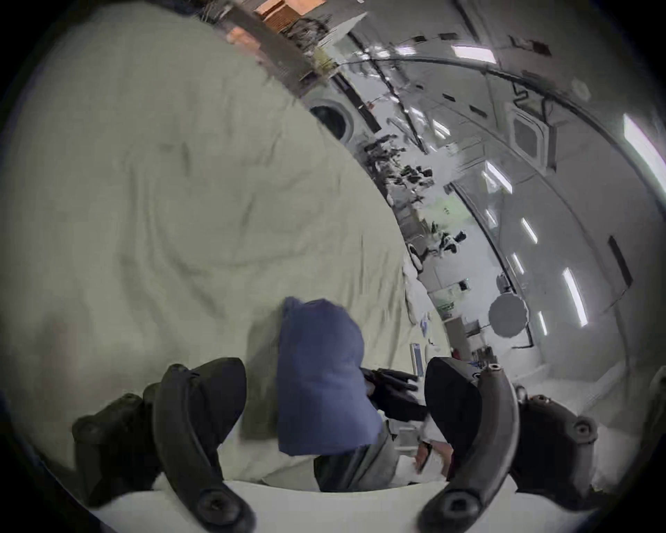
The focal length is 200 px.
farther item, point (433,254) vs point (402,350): Point (433,254).
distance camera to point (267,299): 195 millimetres.
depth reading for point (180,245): 134 millimetres.
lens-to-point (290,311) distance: 198 millimetres.
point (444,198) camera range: 4994 millimetres.
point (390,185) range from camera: 4249 millimetres.
